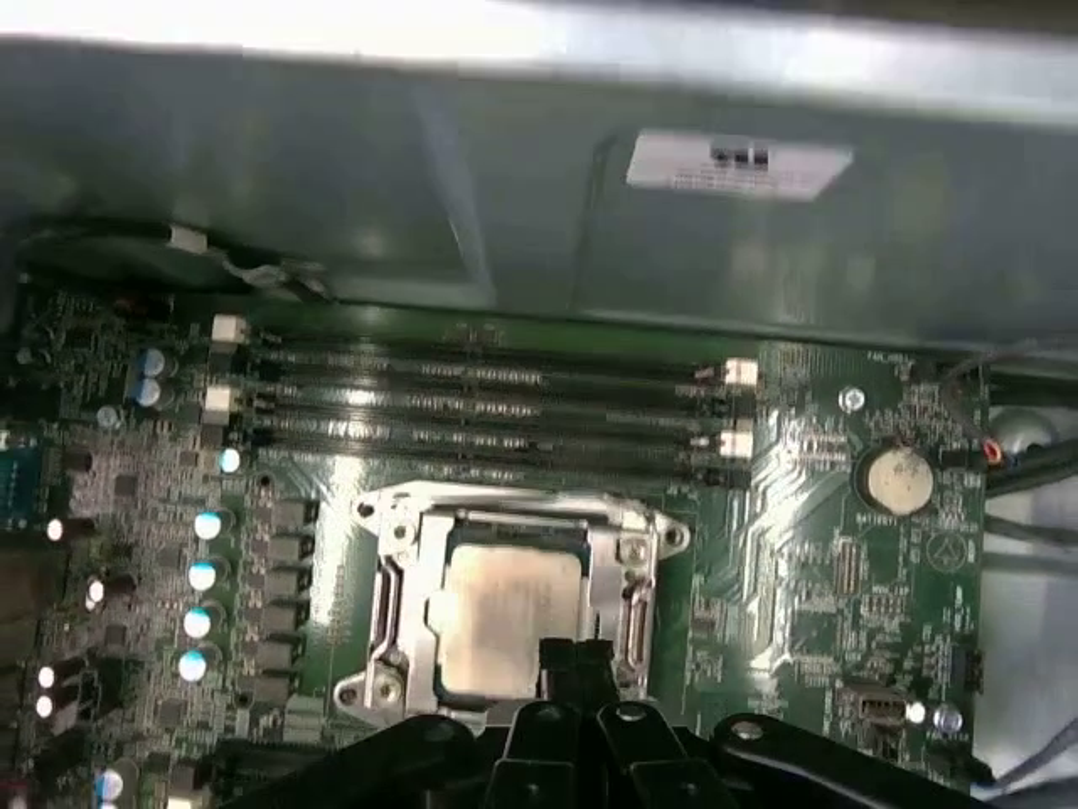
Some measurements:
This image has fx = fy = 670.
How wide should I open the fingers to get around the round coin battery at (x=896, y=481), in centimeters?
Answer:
2 cm.
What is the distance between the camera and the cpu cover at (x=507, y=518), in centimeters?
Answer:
20 cm.
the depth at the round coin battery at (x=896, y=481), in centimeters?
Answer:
20 cm.
